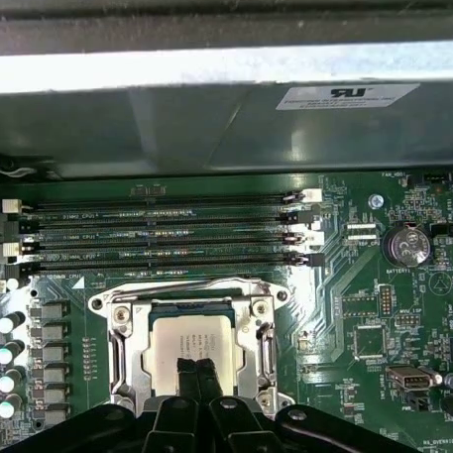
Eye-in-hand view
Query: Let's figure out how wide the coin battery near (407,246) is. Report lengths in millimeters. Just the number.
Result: 24
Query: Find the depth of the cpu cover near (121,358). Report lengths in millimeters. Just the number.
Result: 193
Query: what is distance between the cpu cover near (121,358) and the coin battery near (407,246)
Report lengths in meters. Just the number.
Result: 0.155
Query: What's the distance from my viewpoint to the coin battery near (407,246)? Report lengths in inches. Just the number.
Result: 7.8
